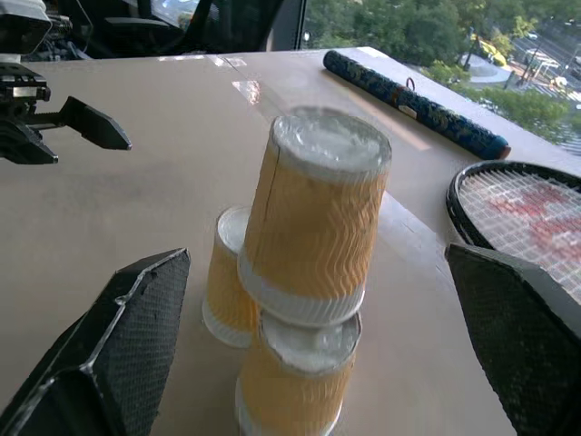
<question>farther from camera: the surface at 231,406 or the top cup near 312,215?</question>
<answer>The surface at 231,406, by depth.</answer>
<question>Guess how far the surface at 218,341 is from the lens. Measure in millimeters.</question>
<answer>It's roughly 253 mm from the lens.</answer>
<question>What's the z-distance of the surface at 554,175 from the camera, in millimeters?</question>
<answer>The camera is 430 mm from the surface at 554,175.</answer>
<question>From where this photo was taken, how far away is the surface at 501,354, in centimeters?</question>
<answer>It's about 7.8 cm away.</answer>
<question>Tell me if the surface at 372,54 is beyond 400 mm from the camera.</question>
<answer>yes</answer>
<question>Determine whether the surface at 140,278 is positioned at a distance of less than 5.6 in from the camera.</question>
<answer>yes</answer>
